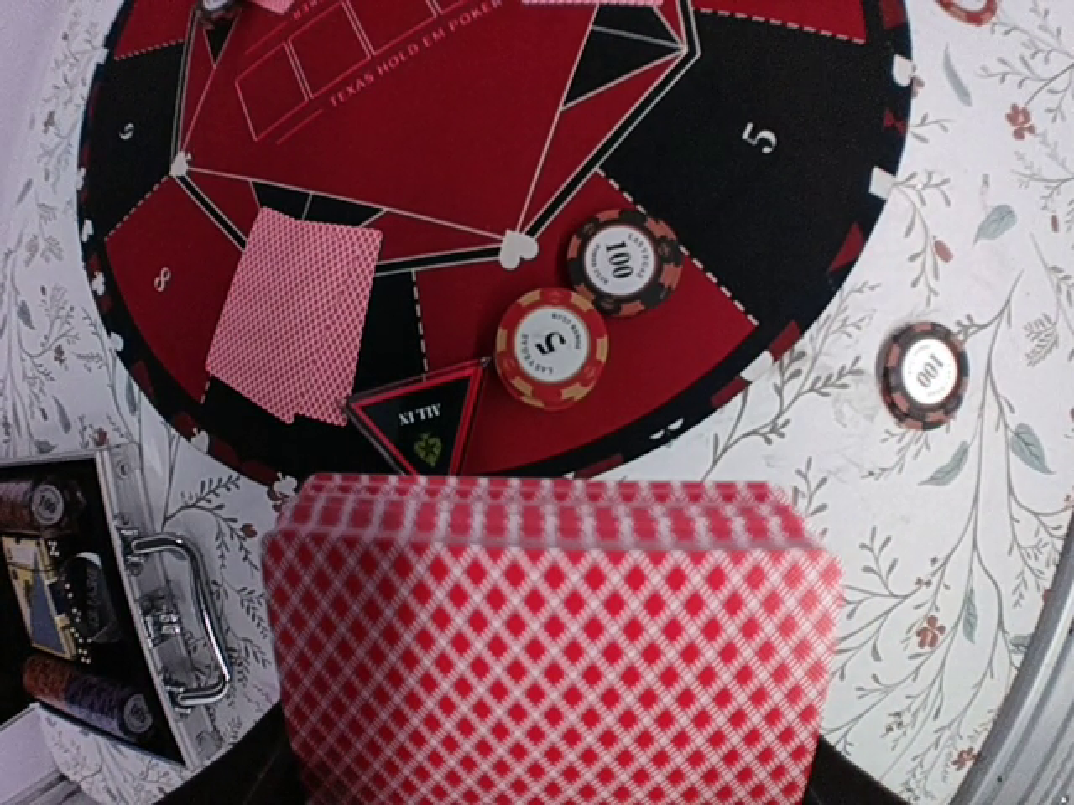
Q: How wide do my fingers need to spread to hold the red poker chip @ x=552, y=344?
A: 3.9 cm
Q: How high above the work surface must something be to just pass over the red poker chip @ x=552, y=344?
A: 2.6 cm
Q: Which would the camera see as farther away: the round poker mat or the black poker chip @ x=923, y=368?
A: the round poker mat
